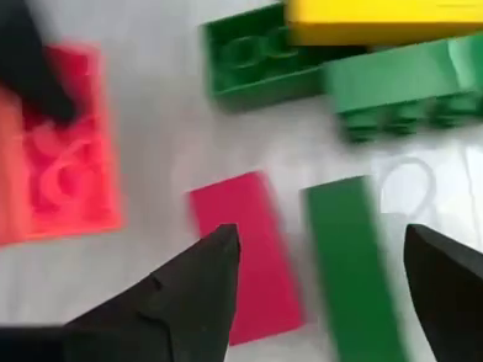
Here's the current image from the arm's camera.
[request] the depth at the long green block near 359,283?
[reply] 13.9 cm
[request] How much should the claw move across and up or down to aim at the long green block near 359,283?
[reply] right by 1.8 cm / down by 2.8 cm
